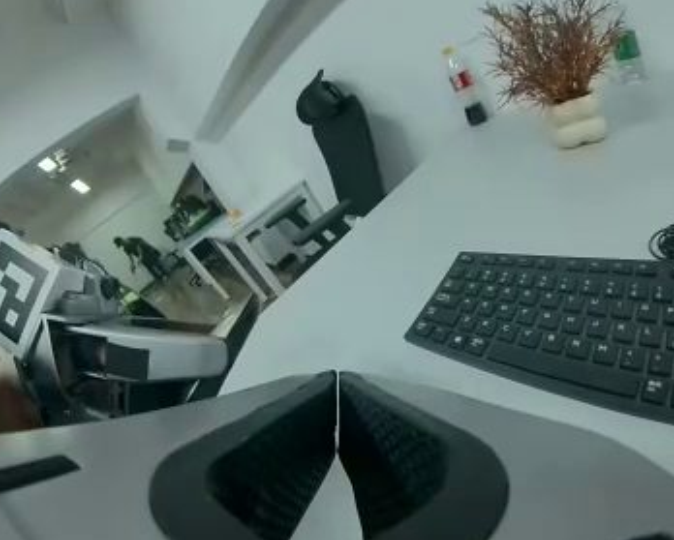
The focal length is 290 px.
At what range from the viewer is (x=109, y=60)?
5.854 feet

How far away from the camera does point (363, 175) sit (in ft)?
3.65

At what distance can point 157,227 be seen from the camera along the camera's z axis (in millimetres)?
4452

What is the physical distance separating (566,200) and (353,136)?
2.886ft

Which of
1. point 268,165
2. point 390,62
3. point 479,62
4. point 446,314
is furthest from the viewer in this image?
point 268,165

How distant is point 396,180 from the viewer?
1.25 meters

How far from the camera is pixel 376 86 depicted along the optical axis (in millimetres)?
958

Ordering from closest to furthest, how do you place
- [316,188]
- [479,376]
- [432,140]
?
[479,376] < [432,140] < [316,188]

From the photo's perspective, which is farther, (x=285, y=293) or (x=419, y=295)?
(x=285, y=293)

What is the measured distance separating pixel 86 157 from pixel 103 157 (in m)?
0.29

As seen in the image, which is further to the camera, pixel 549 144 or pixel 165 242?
pixel 165 242

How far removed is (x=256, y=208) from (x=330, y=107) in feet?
3.12

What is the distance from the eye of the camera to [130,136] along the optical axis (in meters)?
3.78

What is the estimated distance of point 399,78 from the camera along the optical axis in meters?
0.87

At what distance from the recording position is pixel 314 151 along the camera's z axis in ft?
4.92

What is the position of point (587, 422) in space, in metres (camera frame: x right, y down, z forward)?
(0.160, 0.104, 0.148)

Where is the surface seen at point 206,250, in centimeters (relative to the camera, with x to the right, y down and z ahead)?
(-152.5, -20.5, 326.6)

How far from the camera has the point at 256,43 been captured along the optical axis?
1.10m

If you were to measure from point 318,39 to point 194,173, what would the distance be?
8.540 ft

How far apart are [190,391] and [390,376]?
0.584ft

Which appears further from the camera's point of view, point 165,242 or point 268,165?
point 165,242

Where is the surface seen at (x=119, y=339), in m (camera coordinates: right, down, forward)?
(-0.130, 0.045, 0.153)

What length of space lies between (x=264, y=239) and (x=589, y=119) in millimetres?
2645
